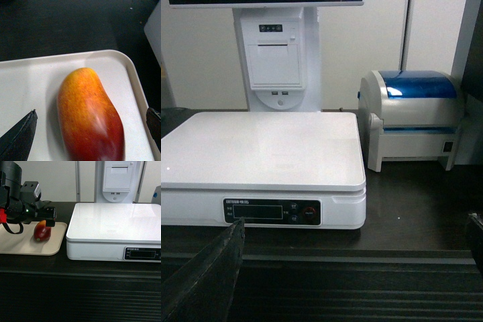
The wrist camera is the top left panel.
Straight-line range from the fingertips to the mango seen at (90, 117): 0.016m.
